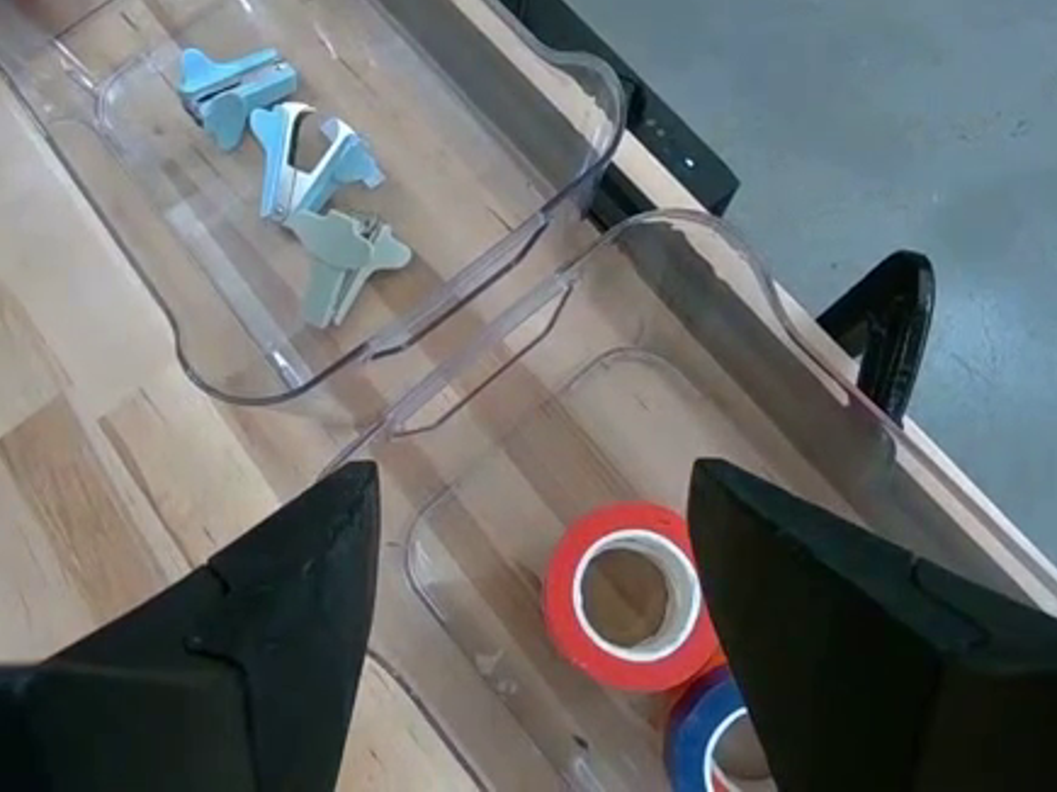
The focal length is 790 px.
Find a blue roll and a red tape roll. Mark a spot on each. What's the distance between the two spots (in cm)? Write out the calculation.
Blue roll: at (708, 708), depth ≈ 24.9 cm
Red tape roll: at (654, 666), depth ≈ 25.4 cm
Gap across the image ≈ 2.0 cm
Depth gap = 25.4 - 24.9 = 0.5 cm
Distance = √(gap across the image² + depth gap²) = √(2.0² + 0.5²) = 2.1 cm
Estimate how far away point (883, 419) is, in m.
0.283
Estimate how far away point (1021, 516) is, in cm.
110.2
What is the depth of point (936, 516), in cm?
28.1
